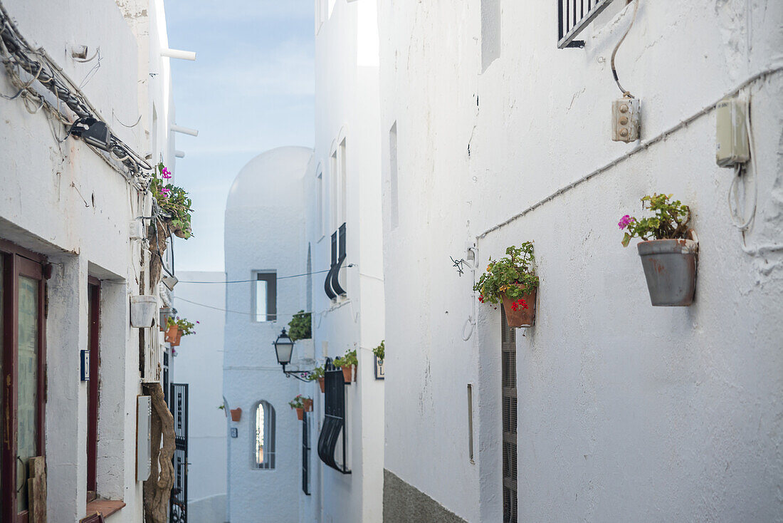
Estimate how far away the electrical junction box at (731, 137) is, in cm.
302.3
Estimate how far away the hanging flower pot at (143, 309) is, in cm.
773.0
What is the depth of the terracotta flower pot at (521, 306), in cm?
551.6
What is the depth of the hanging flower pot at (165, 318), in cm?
1200.8
